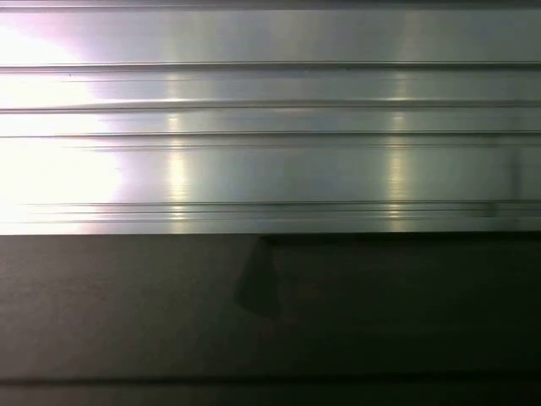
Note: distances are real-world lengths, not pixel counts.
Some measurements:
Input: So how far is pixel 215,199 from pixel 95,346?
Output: 11.7 cm
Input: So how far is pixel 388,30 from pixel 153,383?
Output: 25.1 cm
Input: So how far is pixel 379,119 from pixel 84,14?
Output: 19.8 cm
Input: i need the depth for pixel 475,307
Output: 21.8 cm
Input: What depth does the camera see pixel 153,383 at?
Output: 18.4 cm
